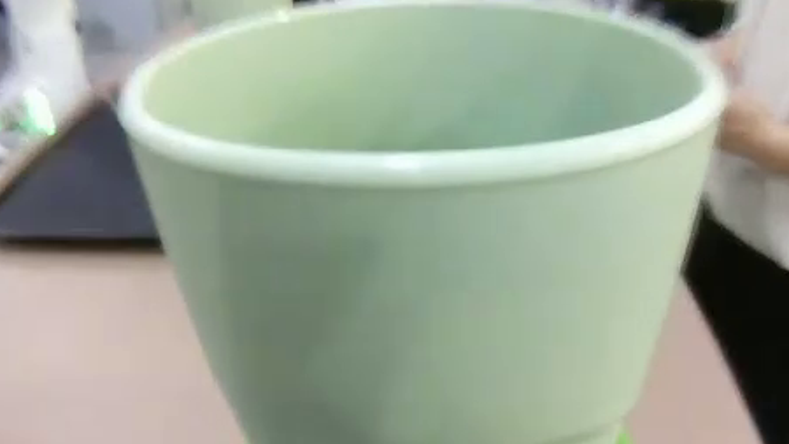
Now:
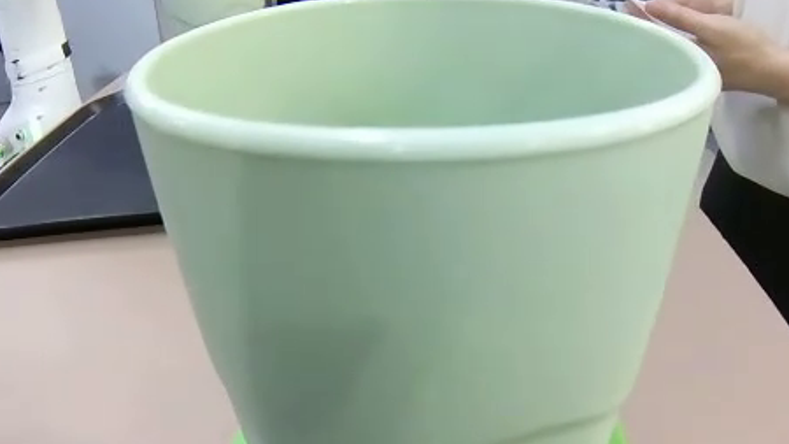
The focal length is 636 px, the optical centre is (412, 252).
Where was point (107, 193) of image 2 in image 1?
[122, 204]
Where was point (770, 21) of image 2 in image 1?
[769, 93]
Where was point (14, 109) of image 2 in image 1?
[17, 78]
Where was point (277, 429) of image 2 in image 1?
on the gripper
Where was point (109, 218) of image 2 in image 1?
[128, 237]
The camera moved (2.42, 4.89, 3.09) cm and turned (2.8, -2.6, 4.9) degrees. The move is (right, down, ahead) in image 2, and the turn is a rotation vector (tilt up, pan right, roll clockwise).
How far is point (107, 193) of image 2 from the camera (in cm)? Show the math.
Same point in image 1: (122, 204)
Lens distortion: too large to triangulate
Estimated depth ≈ 45.0 cm
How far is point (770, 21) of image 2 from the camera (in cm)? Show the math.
Same point in image 1: (769, 93)
Lens distortion: too large to triangulate
Estimated depth ≈ 48.2 cm
